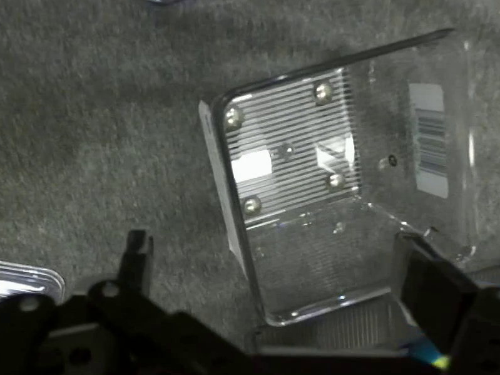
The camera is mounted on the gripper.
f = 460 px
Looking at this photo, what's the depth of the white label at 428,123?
I'd estimate 0.27 m.
